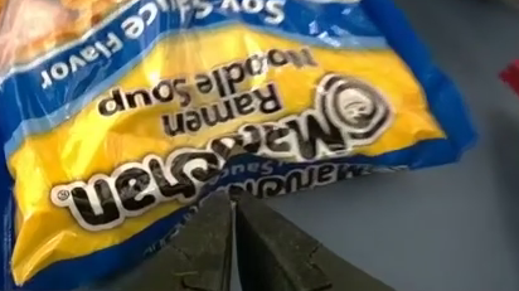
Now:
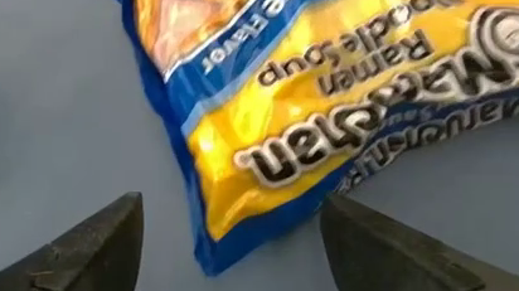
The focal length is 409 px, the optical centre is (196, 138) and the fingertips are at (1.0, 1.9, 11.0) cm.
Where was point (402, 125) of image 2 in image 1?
[244, 176]
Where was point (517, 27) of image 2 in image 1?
[356, 99]
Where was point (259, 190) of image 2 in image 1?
[75, 232]
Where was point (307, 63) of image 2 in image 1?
[154, 98]
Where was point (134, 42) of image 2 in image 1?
out of view
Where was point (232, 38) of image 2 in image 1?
[80, 54]
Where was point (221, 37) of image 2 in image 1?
[68, 50]
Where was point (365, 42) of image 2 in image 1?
[221, 85]
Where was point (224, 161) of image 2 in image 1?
[40, 195]
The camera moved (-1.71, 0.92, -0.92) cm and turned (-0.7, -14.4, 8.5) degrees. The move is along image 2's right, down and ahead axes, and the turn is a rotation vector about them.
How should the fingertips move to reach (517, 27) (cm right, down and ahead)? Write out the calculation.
Match in image 1: (356, 99)
Lens distortion: small, but the shift is too small to rely on once the turn is undone
Estimated depth ≈ 11.0 cm
Right of the camera ≈ 8.8 cm
Down from the camera ≈ -3.0 cm
From the fingertips = (right, down, depth) − fingertips = (8.8, -3.0, 11.0) − (1.0, 1.9, 11.0) = (7.8, -4.9, 0.0) cm
Is that point where the fingertips would close? no
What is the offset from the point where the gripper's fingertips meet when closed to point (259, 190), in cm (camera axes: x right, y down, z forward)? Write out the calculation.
Match in image 1: (75, 232)
Lens distortion: small
Corrected for the turn = (75, 232) rotated by (0.7, 14.4, -8.5) degrees = (195, 232)
Parallax in x = 195 − 259 = -64 px
Pixels from centre = 195 − 196 = -1 px
Depth = (focal length × move right − pixels from centre × move ahead) ÷ parallax = (409 × (-1.71) − (-1) × (-0.92)) ÷ (-64) = (-699.39 − 0.92) ÷ (-64) = -700.31 ÷ (-64) = 10.9 cm
Right of the camera = (x − centre x) × depth ÷ focal length = (259 − 196) × 10.9 ÷ 409 = 1.7 cm
Down from the camera = (y − centre y) × depth ÷ focal length = (190 − 138) × 10.9 ÷ 409 = 1.4 cm
From the fingertips = (right, down, depth) − fingertips = (1.7, 1.4, 10.9) − (1.0, 1.9, 11.0) = (0.7, -0.5, -0.1) cm
Is that point where the fingertips would close? yes
